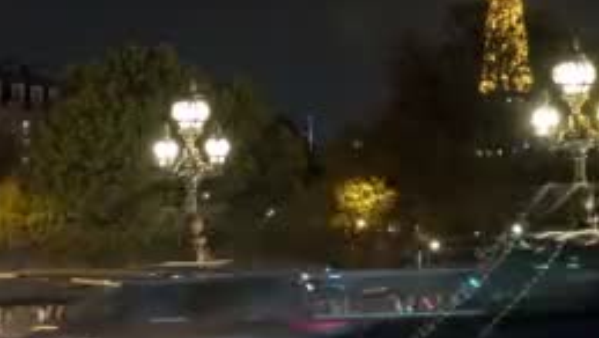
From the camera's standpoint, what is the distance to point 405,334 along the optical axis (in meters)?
16.1

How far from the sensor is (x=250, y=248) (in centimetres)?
5097

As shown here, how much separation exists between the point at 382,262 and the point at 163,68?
24546mm

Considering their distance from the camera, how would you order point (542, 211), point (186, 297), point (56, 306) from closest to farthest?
point (186, 297) → point (56, 306) → point (542, 211)

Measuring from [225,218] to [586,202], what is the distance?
76.4 ft

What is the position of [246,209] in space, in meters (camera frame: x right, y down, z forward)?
(-1.64, 1.24, 64.33)

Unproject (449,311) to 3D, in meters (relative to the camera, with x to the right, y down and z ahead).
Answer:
(1.14, 1.07, 15.87)

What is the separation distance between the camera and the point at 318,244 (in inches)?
1863

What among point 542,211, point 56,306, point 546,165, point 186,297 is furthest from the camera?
point 546,165

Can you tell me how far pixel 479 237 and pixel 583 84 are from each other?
46.0 ft

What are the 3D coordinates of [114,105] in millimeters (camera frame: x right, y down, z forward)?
(-5881, -2021, 66357)

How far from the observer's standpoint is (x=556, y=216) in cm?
4717

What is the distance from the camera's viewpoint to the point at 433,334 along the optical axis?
1574 cm

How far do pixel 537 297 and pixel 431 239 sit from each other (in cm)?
4087

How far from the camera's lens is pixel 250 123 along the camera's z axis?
66.8 meters

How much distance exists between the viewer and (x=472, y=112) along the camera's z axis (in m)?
59.6

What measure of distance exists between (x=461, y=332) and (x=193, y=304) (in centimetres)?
514

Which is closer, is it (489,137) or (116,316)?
(116,316)

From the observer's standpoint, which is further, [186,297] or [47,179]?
[47,179]

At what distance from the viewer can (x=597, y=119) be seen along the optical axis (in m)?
43.5

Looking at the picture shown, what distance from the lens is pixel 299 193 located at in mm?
64544

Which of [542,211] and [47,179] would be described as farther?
[47,179]

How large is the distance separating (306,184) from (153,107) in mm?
8018
